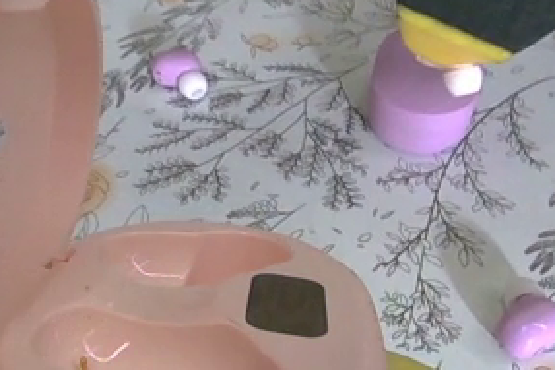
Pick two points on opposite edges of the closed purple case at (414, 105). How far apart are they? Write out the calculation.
Physical span ≈ 4.1 cm
Opposite edges: (371, 72), (458, 140)
Apparent span = √((458 - 371)² + (140 - 72)²) = 110 px
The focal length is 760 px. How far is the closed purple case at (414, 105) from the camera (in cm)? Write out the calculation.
Distance = focal length · physical span / apparent span = 760 · 4.1 / 110 = 28.3 cm
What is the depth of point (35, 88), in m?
0.098
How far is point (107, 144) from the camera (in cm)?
30.6
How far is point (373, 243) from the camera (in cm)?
26.1
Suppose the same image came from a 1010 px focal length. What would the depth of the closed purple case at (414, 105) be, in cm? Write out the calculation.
Distance = focal length · physical span / apparent span = 1010 · 4.1 / 110 = 37.6 cm
